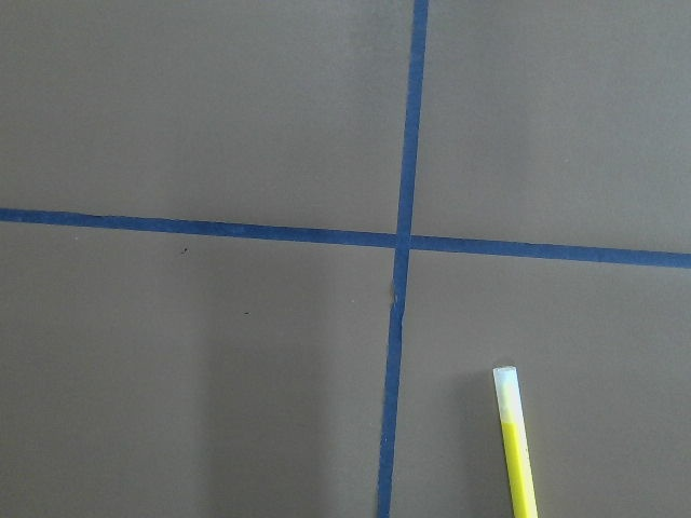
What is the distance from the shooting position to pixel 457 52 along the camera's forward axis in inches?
13.90

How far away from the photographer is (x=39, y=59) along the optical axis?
0.373 m

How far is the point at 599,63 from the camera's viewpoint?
347mm

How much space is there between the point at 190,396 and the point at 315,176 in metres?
0.186

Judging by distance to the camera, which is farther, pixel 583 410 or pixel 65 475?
pixel 65 475

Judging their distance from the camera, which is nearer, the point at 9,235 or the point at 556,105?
the point at 556,105

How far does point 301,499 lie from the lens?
36.3 cm

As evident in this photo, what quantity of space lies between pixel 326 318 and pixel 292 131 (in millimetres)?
138

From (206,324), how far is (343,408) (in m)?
0.117

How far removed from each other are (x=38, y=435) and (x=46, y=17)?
0.314m

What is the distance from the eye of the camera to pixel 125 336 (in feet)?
1.216

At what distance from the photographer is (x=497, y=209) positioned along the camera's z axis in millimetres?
352

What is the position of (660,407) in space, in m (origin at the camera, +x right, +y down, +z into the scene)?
(0.218, 0.105, 0.346)

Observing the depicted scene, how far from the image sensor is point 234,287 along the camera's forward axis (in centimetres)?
36.5

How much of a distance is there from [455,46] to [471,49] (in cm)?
1.1

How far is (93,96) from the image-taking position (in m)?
0.370

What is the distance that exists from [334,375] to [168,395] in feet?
0.406

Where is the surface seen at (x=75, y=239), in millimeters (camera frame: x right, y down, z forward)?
(-203, -14, 372)

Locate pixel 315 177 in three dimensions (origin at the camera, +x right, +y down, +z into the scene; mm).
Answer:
(-22, -58, 360)

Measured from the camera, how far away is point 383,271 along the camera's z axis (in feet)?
1.174
